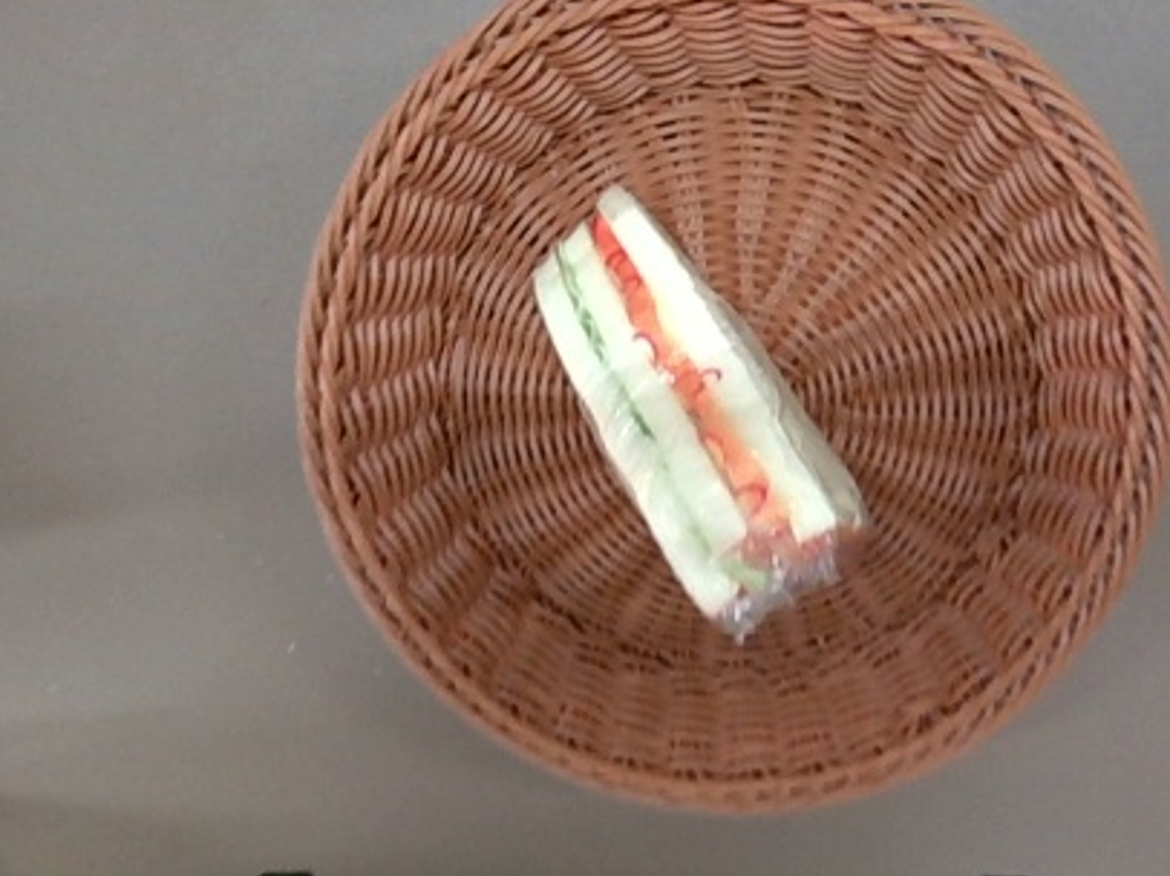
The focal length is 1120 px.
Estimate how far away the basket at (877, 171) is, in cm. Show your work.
Real size ≈ 28.9 cm
Opposite edges: (430, 68), (1045, 683)
Apparent size = sqrt((1045 - 430)^2 + (683 - 68)^2) = 870 px
Distance from the camera = focal length * real size / apparent size = 1120 * 28.9 / 870 = 37.2 cm
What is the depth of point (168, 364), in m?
0.42
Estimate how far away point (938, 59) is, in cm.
34.2
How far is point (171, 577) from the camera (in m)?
0.45
